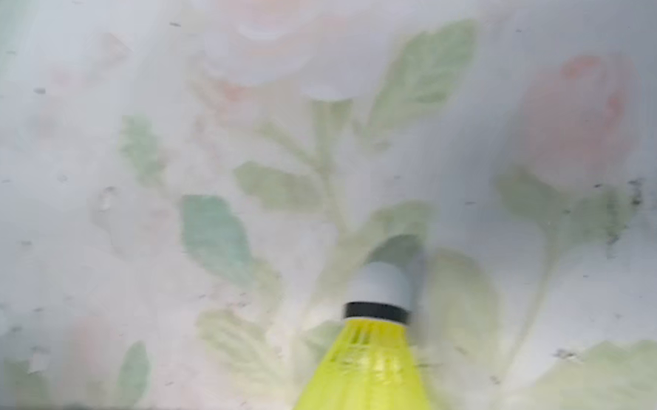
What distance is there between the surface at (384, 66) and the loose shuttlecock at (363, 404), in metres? 0.139 metres
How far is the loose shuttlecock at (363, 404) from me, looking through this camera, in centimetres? 18.3 centimetres
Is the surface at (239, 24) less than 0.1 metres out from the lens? No
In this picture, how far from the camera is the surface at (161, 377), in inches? 9.8 inches
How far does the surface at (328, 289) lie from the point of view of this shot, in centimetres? 22.8 centimetres
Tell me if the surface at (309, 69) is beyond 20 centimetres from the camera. Yes
